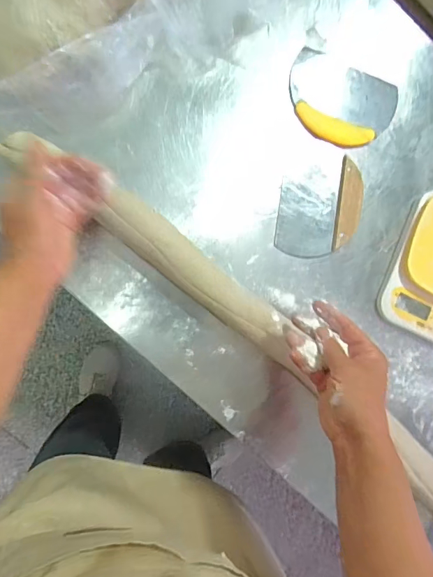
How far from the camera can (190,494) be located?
25.33 inches

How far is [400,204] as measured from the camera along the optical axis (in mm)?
603

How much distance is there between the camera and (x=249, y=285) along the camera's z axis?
21.83 inches

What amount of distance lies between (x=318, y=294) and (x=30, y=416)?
99.1 centimetres

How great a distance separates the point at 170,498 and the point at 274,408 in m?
0.22

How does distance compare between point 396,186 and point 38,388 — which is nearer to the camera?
point 396,186

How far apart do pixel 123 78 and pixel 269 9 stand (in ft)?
0.68

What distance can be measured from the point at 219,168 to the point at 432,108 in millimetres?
327

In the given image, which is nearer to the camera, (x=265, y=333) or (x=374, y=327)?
(x=265, y=333)

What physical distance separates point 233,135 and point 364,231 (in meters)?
0.22

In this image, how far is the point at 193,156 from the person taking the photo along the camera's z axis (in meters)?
0.56

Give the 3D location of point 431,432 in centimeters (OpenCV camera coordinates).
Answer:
(30.1, 20.1, 59.1)

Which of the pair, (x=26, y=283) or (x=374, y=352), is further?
(x=374, y=352)

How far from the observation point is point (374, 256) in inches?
23.27

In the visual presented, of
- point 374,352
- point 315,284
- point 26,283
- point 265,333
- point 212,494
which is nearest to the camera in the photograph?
point 26,283

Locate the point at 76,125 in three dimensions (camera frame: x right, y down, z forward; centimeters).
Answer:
(-17.5, -20.4, 52.7)

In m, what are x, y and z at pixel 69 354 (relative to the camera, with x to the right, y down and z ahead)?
(-0.436, 0.196, 1.248)

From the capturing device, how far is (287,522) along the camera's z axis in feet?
4.41

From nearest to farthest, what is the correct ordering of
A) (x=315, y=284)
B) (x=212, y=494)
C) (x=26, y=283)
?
(x=26, y=283) < (x=315, y=284) < (x=212, y=494)

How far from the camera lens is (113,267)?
0.53 metres

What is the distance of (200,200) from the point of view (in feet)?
1.84

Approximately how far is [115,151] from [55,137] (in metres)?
0.07

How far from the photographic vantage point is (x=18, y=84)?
0.45m
